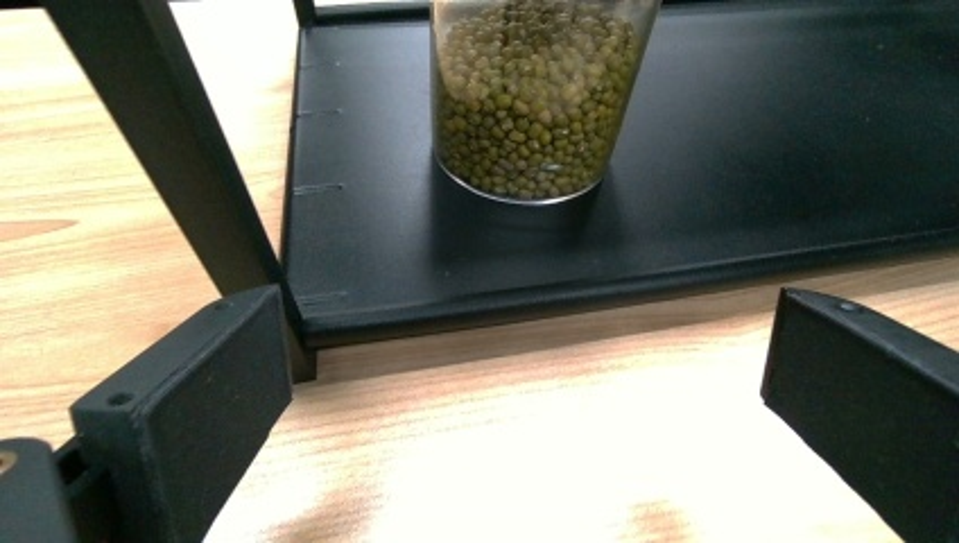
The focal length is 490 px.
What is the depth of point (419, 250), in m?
0.145
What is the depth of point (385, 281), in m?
0.136
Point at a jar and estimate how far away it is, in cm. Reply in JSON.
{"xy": [534, 62], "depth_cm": 13.0}
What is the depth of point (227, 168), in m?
0.080
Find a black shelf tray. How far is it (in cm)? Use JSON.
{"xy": [783, 168], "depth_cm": 17.8}
